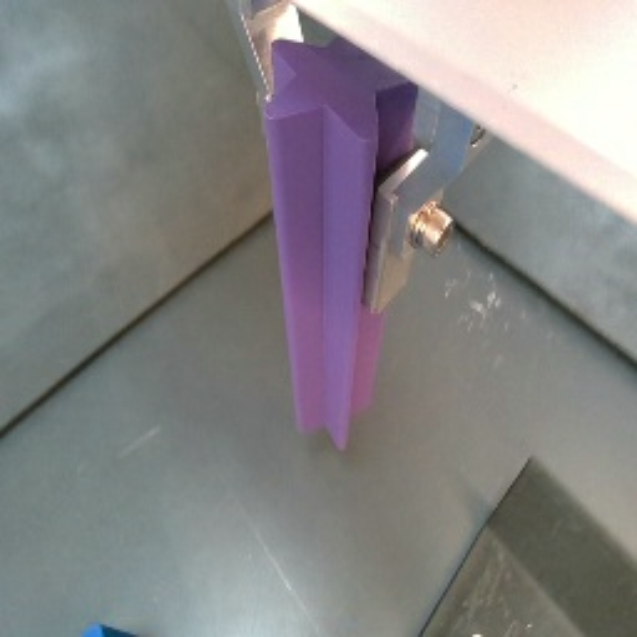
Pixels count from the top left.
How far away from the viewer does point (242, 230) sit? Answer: 345 mm
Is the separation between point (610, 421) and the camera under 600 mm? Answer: yes
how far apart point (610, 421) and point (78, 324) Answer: 378 mm
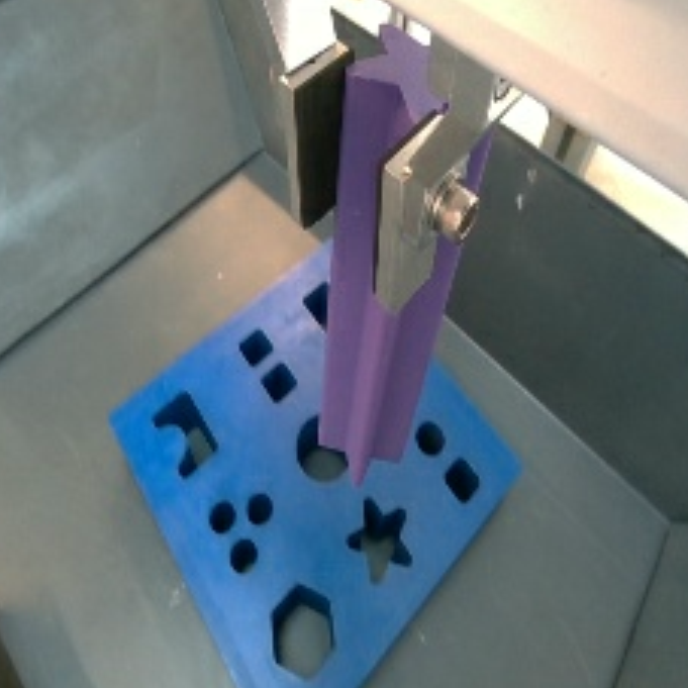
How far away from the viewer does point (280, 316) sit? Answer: 410 mm
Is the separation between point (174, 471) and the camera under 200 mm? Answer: no
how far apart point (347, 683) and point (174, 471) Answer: 163 mm
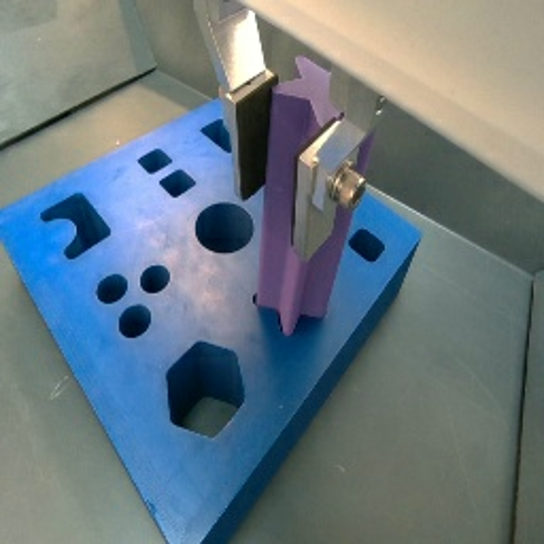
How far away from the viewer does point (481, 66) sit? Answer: 61 mm
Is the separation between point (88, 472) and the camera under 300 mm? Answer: yes
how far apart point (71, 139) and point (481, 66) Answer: 420 mm
